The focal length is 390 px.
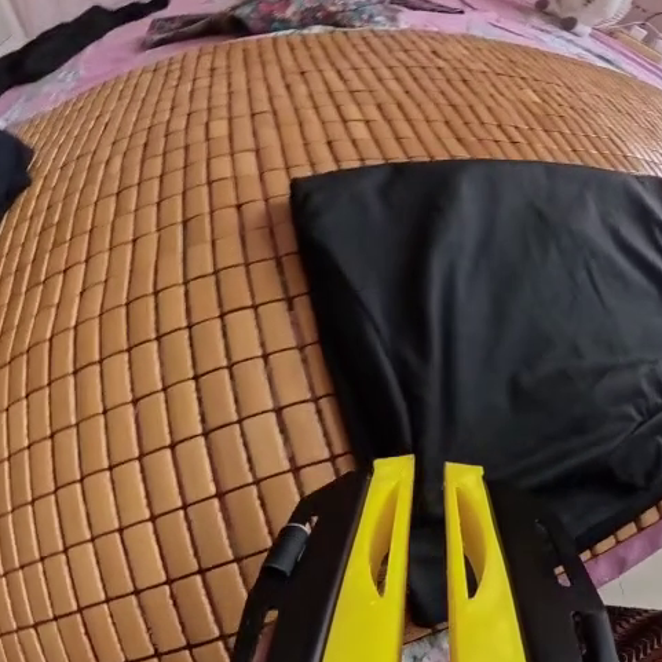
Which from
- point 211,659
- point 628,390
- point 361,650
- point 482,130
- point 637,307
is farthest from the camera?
point 482,130

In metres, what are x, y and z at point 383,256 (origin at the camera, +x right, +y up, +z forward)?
(0.041, 0.063, 0.329)

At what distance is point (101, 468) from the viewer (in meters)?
0.25

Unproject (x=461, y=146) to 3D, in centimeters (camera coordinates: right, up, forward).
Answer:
(14.0, 23.2, 44.2)

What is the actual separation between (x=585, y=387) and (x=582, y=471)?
0.241ft

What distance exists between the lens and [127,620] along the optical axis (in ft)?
0.65

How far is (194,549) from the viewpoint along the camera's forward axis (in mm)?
220

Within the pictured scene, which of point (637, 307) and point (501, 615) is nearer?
point (501, 615)

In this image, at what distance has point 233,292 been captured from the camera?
1.040 feet

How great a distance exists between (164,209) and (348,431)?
297 mm

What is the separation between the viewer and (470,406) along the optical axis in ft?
0.85

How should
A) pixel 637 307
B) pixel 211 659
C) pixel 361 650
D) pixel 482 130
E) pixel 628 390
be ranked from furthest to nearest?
pixel 482 130 > pixel 637 307 > pixel 628 390 > pixel 211 659 > pixel 361 650

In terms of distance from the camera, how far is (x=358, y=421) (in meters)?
0.25

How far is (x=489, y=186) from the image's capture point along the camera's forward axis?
0.39 metres

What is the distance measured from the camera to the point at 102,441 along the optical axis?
26.3 cm

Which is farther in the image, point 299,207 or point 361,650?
point 299,207

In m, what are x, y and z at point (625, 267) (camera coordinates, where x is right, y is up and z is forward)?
(0.300, 0.091, 0.340)

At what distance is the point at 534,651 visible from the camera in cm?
4.5

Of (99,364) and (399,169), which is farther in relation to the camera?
(399,169)

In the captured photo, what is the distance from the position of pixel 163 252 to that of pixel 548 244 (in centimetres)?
35.9

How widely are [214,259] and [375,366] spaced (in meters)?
0.18

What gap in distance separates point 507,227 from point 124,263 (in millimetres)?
357

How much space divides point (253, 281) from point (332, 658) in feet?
0.96
